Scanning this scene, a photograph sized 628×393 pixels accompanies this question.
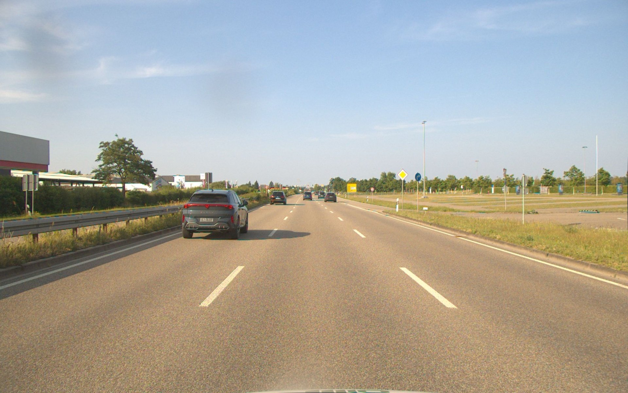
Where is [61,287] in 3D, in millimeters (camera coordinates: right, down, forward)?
(-4115, 1440, 8454)

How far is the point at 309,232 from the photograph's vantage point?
20.7 metres

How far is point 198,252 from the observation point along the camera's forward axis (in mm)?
13397

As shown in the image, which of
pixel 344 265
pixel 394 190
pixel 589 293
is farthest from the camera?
pixel 394 190

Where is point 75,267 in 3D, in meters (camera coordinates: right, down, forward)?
(-4.91, 1.42, 10.63)

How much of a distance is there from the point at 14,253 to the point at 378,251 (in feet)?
27.3

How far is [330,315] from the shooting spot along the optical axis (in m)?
6.62

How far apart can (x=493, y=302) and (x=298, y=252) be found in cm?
681

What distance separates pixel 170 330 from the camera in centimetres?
576

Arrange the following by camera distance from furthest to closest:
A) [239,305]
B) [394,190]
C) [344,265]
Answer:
[394,190], [344,265], [239,305]

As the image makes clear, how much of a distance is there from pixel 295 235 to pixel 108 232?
249 inches

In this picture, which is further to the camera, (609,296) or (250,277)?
(250,277)

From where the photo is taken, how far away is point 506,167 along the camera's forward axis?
149 feet

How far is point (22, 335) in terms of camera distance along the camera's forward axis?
221 inches

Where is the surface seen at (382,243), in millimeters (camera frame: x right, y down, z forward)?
(1968, 1485, 16526)

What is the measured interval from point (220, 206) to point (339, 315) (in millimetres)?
9934

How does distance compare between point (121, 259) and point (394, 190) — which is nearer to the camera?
point (121, 259)

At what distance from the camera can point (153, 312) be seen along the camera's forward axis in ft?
21.9

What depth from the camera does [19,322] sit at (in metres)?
6.11

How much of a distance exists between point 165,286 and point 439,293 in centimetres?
441

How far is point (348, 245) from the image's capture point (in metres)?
15.5

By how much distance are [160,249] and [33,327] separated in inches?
320

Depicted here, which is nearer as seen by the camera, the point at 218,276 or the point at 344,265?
the point at 218,276
